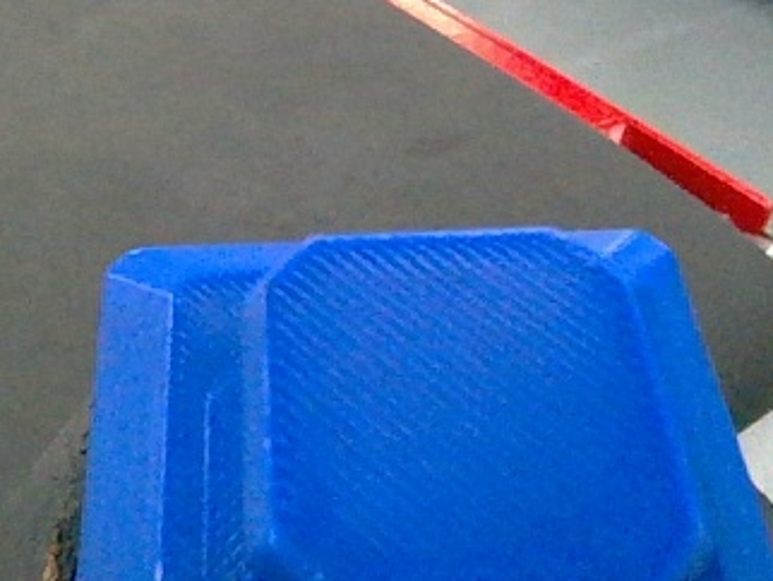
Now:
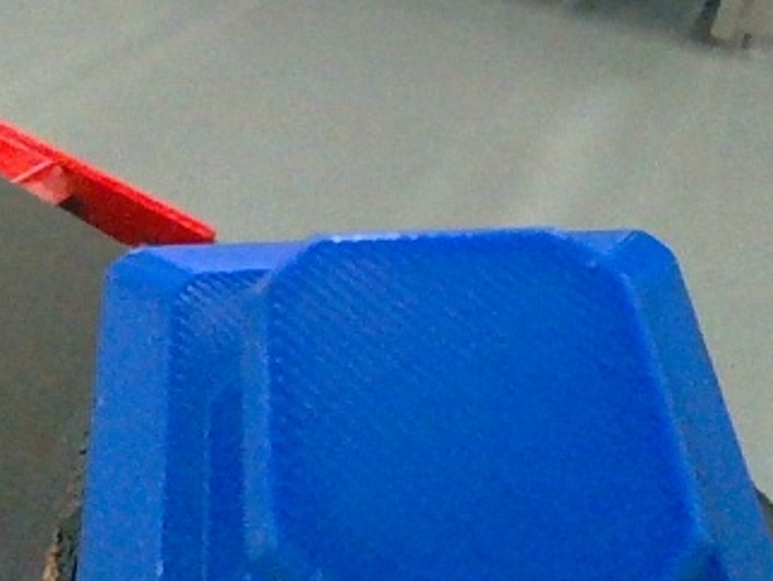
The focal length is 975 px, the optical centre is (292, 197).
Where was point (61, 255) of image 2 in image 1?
[647, 191]
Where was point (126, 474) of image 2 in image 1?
on the gripper
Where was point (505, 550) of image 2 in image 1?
on the gripper
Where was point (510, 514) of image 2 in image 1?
on the gripper
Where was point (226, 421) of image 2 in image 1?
on the gripper
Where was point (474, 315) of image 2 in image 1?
on the gripper
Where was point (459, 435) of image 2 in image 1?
on the gripper
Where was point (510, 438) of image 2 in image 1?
on the gripper
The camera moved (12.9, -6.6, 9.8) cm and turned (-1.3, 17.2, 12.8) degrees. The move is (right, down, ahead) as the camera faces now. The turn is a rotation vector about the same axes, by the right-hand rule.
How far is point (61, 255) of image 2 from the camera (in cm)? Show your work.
Match in image 1: (647, 191)
Lens distortion: small
Corrected for the turn = (647, 191) rotated by (1.3, -17.2, -12.8) degrees = (330, 127)
Shift in x = 330 − 61 = 269 px
Pixels from centre = 330 − 292 = 38 px
Depth = (focal length × move right − pixels from centre × move ahead) ÷ shift = (975 × 12.9 − 38 × 9.8) ÷ 269 = (12577.5 − 372.4) ÷ 269 = 12205.1 ÷ 269 = 45.4 cm
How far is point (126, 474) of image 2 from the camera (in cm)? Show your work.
Match in image 1: it moves with the camera, so can't triangulate
Estimated depth ≈ 6.7 cm
